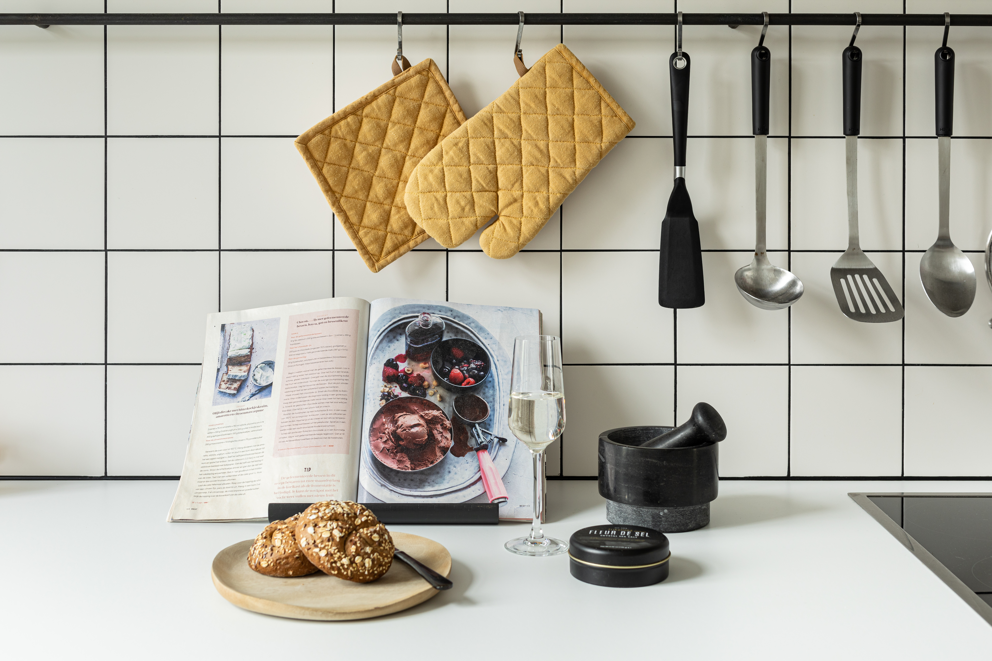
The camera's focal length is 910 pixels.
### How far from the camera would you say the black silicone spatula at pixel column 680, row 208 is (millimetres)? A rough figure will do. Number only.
1170

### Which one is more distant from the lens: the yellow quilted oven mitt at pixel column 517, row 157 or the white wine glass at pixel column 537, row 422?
yellow quilted oven mitt

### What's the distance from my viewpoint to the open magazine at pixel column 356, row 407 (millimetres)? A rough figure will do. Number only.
1117

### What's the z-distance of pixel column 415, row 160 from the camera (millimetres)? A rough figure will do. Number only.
1193

